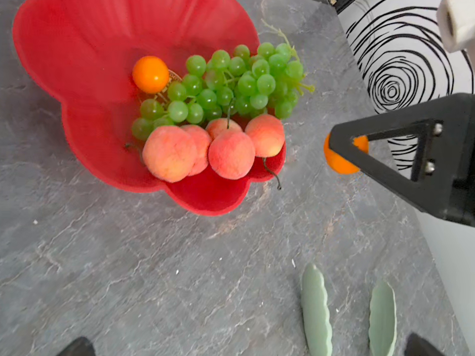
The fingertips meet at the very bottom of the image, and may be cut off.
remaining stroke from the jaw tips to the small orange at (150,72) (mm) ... 245
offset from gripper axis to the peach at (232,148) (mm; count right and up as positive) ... [-13, -32]
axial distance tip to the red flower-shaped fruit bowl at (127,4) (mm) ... 295
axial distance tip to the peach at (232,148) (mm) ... 201
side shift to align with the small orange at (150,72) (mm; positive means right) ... -88
